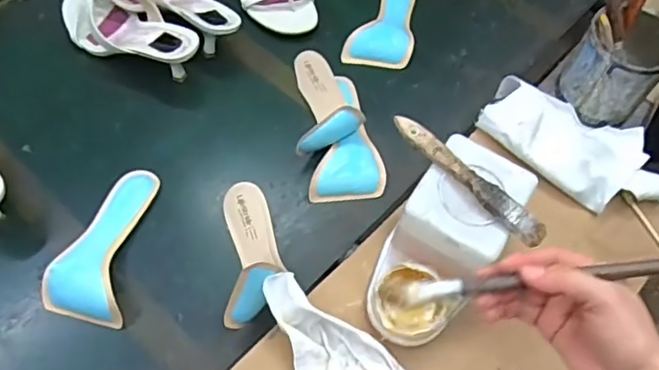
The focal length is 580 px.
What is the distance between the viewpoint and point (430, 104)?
2.545 ft

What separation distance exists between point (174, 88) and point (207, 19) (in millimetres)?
103

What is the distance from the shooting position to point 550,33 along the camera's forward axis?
842mm

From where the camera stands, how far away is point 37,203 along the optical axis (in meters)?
0.691

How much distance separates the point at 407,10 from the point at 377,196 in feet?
1.038

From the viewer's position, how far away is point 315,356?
1.832 ft

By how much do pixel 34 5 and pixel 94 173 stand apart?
355 millimetres

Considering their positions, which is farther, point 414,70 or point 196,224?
point 414,70

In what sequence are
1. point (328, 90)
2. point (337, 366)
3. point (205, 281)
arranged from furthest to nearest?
point (328, 90) → point (205, 281) → point (337, 366)

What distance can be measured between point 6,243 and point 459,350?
1.700 feet

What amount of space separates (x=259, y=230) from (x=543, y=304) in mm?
329

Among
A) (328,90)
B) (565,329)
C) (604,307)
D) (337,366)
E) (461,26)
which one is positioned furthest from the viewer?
(461,26)

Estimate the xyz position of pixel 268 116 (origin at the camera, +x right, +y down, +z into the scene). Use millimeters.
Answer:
(-80, -90, 764)

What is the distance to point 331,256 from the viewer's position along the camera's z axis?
664 millimetres

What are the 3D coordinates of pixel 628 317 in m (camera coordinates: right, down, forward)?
(0.195, 0.086, 0.378)

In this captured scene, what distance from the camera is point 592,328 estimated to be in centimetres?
39.2

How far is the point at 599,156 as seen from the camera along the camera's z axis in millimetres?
651

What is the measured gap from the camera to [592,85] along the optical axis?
2.240 feet

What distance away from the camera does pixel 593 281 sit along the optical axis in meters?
0.385

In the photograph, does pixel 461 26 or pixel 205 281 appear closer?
pixel 205 281

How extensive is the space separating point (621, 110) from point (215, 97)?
1.685 feet

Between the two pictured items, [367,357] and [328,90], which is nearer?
[367,357]

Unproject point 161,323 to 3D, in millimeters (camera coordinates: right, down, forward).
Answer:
(-179, 147, 615)
